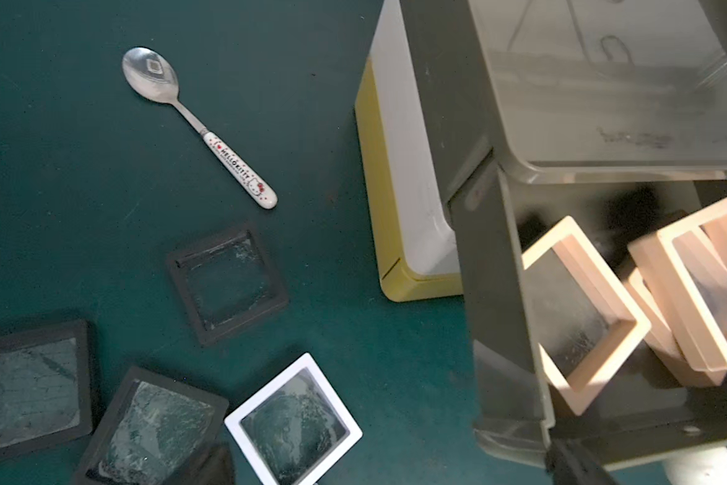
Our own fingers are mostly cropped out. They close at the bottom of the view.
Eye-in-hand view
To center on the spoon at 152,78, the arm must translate left.
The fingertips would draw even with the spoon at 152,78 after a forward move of 306 millimeters.
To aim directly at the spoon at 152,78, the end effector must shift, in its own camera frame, up.
